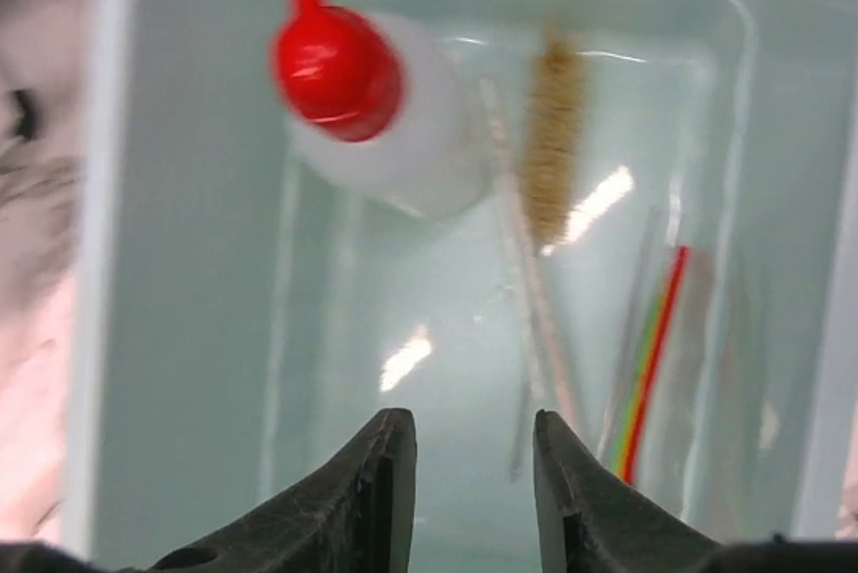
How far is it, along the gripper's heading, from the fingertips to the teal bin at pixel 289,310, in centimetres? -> 11.9
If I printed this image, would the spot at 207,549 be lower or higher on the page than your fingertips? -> Lower
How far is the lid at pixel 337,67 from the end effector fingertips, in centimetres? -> 10.0
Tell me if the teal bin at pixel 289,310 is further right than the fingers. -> Nope
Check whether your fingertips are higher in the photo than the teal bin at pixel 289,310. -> Nope
